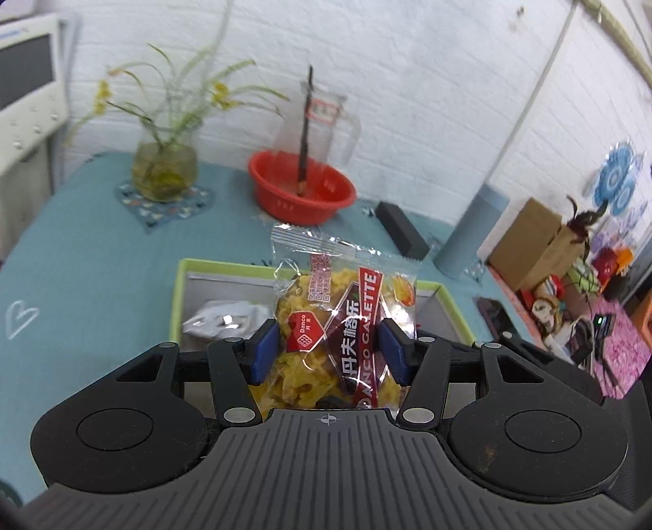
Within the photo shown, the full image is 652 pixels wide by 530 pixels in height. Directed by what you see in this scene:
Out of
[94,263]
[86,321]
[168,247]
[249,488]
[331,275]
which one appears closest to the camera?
[249,488]

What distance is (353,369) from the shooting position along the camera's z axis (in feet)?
0.423

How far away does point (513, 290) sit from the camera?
79.7cm

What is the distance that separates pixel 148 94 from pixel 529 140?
0.874 m

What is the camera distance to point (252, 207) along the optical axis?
48.1 cm

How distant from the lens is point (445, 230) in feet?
2.369

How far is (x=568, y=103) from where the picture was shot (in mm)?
566

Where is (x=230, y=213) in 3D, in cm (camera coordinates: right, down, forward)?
(-15.7, -6.5, 44.9)

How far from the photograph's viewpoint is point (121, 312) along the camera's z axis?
25.2cm

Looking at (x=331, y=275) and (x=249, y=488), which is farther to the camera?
(x=331, y=275)

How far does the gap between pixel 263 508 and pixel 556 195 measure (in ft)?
3.574

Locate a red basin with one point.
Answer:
(302,192)

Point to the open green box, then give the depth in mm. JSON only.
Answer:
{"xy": [177, 302], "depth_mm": 194}

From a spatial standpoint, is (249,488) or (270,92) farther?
(270,92)

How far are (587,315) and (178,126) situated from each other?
1.070m

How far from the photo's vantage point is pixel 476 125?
590 mm

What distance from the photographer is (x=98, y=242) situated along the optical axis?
0.298 m

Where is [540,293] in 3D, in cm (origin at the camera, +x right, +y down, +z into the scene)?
(64.2, 11.7, 77.4)

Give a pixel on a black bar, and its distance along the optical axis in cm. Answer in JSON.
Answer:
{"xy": [401, 227], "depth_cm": 56.5}

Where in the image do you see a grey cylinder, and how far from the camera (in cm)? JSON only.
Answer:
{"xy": [468, 233], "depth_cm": 50.4}

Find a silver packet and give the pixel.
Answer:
(228, 317)

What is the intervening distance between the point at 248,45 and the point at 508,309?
694 mm
